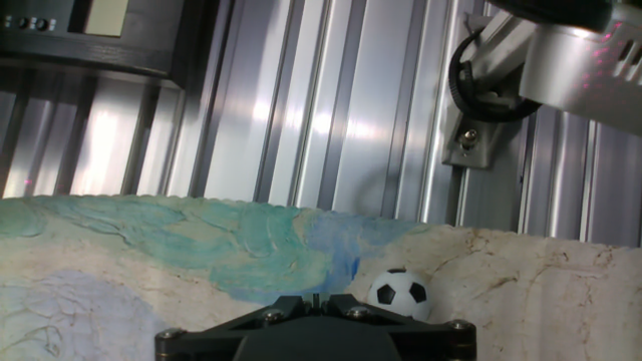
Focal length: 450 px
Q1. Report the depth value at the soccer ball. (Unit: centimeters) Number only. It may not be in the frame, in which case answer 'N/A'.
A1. 24

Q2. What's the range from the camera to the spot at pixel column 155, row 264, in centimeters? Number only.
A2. 27

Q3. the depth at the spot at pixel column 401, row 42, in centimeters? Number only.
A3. 29

